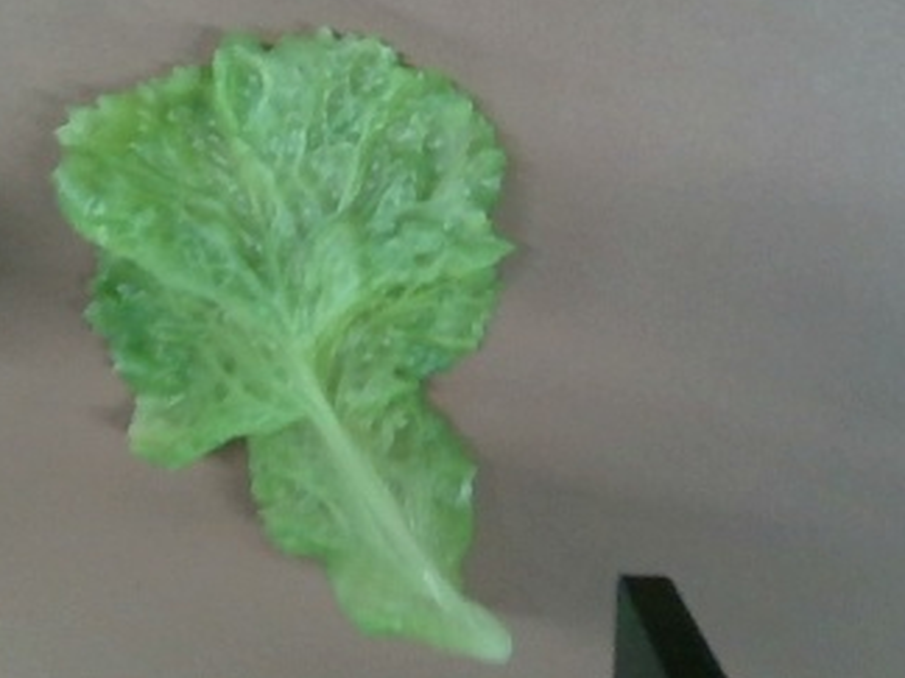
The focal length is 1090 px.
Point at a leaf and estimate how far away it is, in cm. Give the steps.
Pixel: (280, 202)
Edge pixels: (283, 40), (283, 548)
Size in the image = 548 − 40 = 508 px
Real size ≈ 13.5 cm
Distance = focal length × real size ÷ size in the image = 1090 × 13.5 ÷ 508 = 29.0 cm
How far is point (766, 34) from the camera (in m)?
0.28
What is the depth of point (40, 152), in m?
0.29
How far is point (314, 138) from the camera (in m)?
0.27
